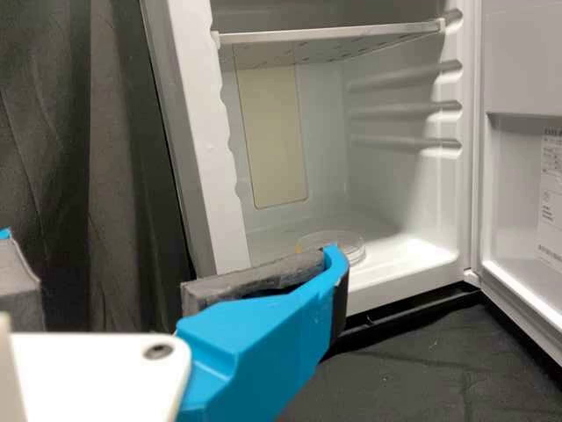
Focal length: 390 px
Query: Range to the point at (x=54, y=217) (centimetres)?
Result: Its depth is about 72 cm.
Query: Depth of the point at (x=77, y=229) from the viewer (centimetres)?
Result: The camera is 73 cm from the point at (x=77, y=229).
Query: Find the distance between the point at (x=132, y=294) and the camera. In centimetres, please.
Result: Estimated at 78 cm.
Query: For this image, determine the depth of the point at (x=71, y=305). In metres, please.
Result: 0.77 m or so.
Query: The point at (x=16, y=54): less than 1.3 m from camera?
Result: Yes
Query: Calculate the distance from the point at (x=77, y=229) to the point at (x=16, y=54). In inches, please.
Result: Close to 12 in.
